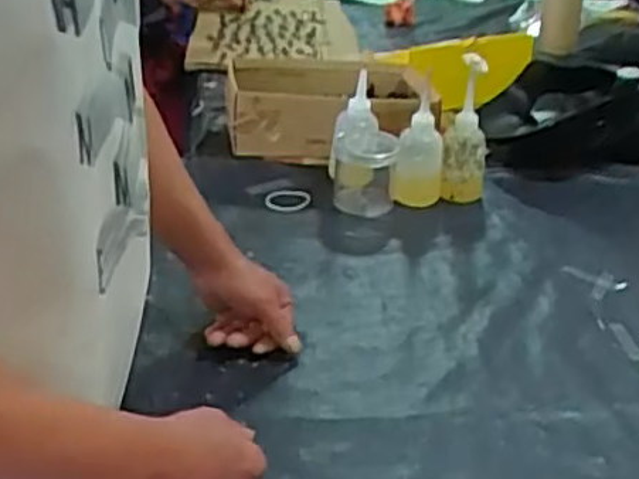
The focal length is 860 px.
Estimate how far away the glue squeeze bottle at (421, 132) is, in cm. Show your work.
Opposite edges: (422, 75), (410, 207)
Physical span ~ 17.6 cm
Apparent span = sqrt((422 - 410)**2 + (207 - 75)**2) = 133 px
Depth = focal length * physical span / apparent span = 860 * 17.6 / 133 = 113.8 cm
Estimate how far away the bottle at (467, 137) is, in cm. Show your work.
Opposite edges: (468, 52), (462, 203)
Physical span ~ 20.0 cm
Apparent span = sqrt((468 - 462)**2 + (203 - 52)**2) = 151 px
Depth = focal length * physical span / apparent span = 860 * 20.0 / 151 = 113.9 cm
